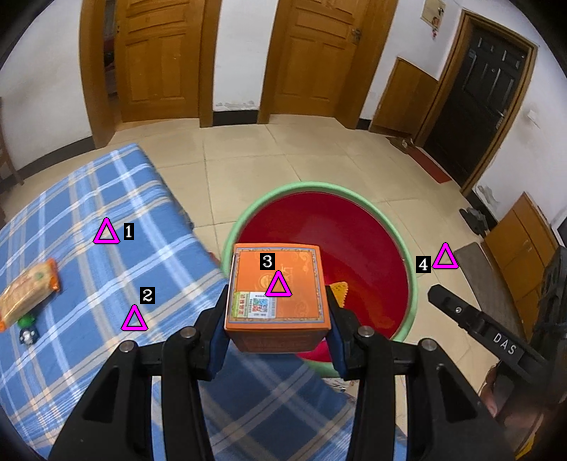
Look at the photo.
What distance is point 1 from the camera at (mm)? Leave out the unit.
179

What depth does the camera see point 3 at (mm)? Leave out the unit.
93

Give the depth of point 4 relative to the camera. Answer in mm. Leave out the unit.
1043

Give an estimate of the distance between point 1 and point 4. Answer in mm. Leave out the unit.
1472

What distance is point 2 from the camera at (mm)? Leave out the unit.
137

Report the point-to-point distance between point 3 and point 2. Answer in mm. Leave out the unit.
132

